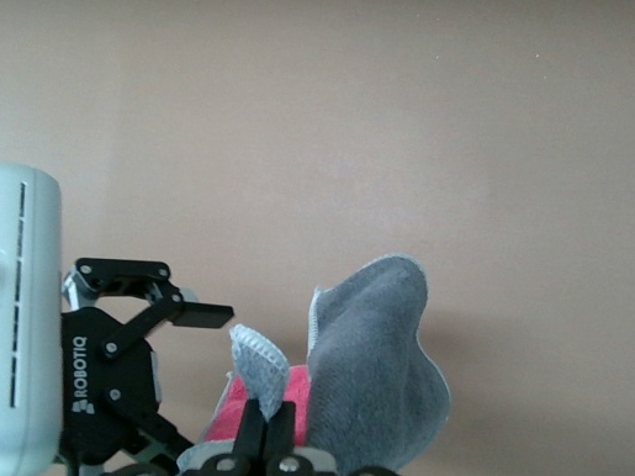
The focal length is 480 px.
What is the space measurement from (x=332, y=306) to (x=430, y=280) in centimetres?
29.2

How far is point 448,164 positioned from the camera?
493mm

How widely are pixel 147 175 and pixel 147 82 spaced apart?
119 mm

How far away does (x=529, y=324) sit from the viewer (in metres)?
0.460

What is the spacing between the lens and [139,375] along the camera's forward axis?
11.05 inches

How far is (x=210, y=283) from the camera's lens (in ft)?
1.808

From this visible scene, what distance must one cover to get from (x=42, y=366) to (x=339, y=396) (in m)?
0.127

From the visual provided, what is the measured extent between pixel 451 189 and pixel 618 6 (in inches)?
8.95

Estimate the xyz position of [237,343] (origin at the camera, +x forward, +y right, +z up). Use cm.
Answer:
(15.2, -2.6, -3.4)

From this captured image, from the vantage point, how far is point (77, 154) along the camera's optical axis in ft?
2.022

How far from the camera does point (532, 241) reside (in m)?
0.466

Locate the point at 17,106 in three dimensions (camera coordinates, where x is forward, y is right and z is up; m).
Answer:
(0.650, -0.414, 0.182)

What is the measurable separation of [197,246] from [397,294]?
1.263 ft

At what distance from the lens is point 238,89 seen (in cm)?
56.2

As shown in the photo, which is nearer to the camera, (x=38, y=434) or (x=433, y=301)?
(x=38, y=434)

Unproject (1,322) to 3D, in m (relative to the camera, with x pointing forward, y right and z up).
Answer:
(0.192, -0.132, -0.035)

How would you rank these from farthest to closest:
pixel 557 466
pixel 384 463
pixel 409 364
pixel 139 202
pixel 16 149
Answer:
pixel 16 149 → pixel 139 202 → pixel 557 466 → pixel 409 364 → pixel 384 463

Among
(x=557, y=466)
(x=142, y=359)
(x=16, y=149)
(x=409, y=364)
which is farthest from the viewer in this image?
(x=16, y=149)

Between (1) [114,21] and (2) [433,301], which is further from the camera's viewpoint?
(1) [114,21]

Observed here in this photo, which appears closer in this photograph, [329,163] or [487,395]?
[487,395]

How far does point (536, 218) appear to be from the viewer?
0.467 m

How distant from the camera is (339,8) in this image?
21.20 inches

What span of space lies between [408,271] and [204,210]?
37.5cm
